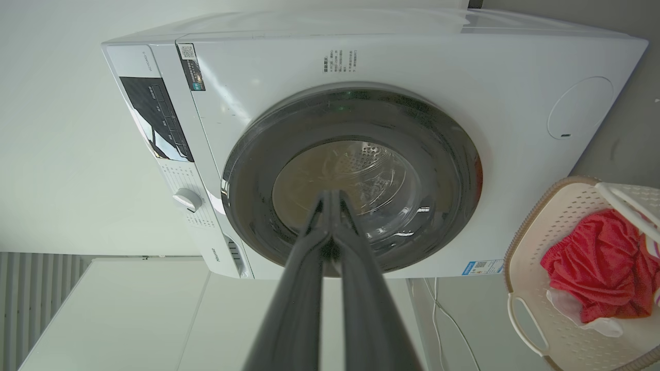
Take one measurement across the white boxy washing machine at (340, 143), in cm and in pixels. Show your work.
Real span ≈ 81.0 cm
Endpoints: (147, 145), (589, 141)
Span in pixels = √((589 − 147)² + (145 − 141)²) = 442 px
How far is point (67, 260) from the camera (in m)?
1.60
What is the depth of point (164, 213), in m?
1.33
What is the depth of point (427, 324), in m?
1.29
